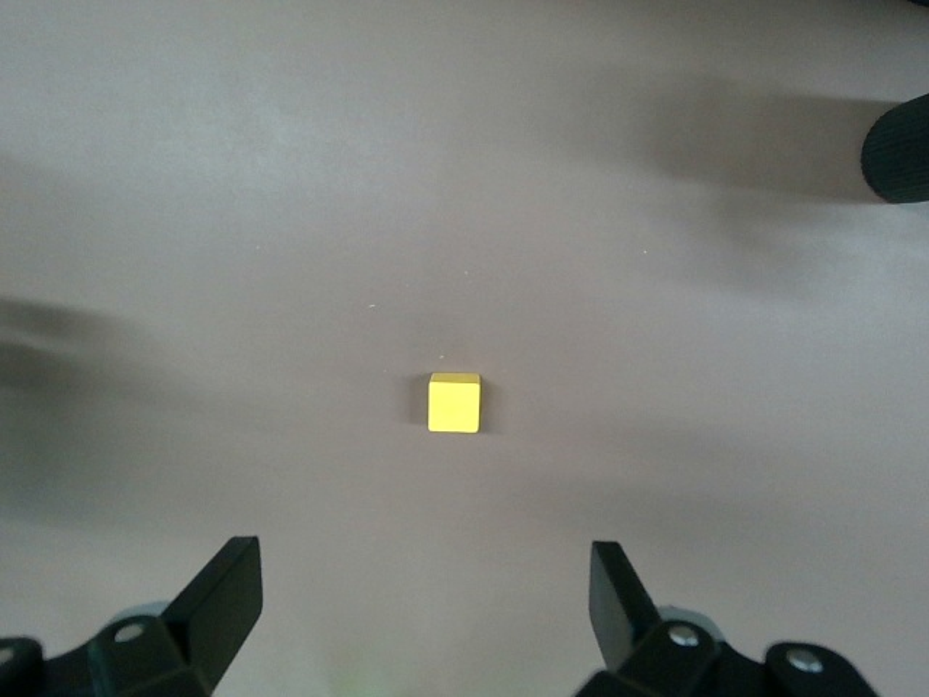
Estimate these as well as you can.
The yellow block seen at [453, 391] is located 38.7 cm from the end effector's fingertips.
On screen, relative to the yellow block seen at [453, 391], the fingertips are lower.
